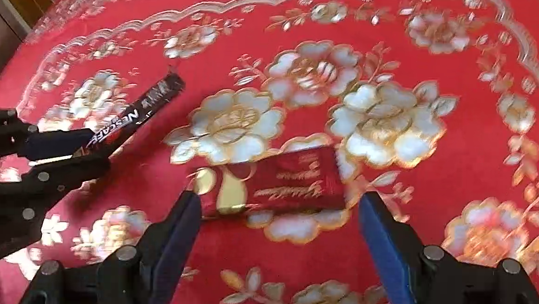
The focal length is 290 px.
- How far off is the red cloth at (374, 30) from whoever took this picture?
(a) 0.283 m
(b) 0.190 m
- (b)
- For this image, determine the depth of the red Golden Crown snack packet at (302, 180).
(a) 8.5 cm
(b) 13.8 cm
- (b)
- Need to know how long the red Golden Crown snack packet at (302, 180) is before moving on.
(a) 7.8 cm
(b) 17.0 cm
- (a)
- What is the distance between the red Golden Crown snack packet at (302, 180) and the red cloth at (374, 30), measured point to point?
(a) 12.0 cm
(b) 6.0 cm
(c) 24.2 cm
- (a)
